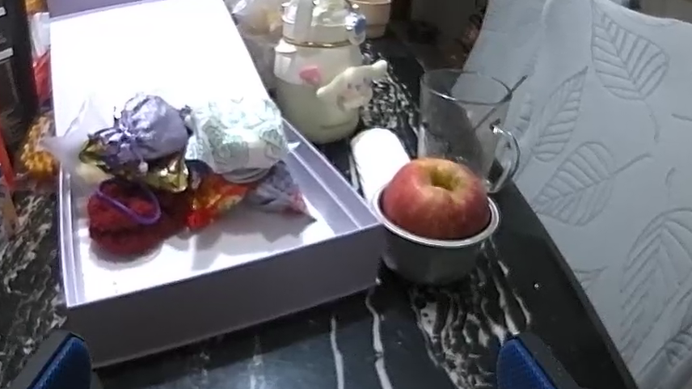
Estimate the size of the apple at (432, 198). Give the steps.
Actual span ≈ 7.8 cm
Edges: (382, 191), (488, 206)
Apparent span = √((488 − 382)² + (206 − 191)²) = 107 px
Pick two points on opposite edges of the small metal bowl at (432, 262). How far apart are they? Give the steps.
Actual span ≈ 7.2 cm
Edges: (385, 239), (485, 242)
Apparent span = √((485 − 385)² + (242 − 239)²) = 100 px
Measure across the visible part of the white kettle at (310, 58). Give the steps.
Actual span ≈ 10.3 cm
Edges: (274, 74), (364, 37)
Apparent span = √((364 − 274)² + (74 − 37)²) = 97 px
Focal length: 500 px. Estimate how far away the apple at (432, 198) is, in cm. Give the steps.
Distance = focal length × actual span ÷ apparent span = 500 × 7.8 ÷ 107 = 36.4 cm
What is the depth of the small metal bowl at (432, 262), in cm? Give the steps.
Distance = focal length × actual span ÷ apparent span = 500 × 7.2 ÷ 100 = 36.0 cm
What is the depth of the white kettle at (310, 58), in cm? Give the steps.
Distance = focal length × actual span ÷ apparent span = 500 × 10.3 ÷ 97 = 53.1 cm
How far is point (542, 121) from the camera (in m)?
0.58
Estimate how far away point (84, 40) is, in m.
0.53
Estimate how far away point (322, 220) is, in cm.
43.8
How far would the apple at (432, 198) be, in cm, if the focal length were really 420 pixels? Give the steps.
Distance = focal length × actual span ÷ apparent span = 420 × 7.8 ÷ 107 = 30.6 cm
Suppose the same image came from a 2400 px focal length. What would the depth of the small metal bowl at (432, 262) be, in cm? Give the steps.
Distance = focal length × actual span ÷ apparent span = 2400 × 7.2 ÷ 100 = 172.8 cm
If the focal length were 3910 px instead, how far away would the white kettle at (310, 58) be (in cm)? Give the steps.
Distance = focal length × actual span ÷ apparent span = 3910 × 10.3 ÷ 97 = 415.2 cm
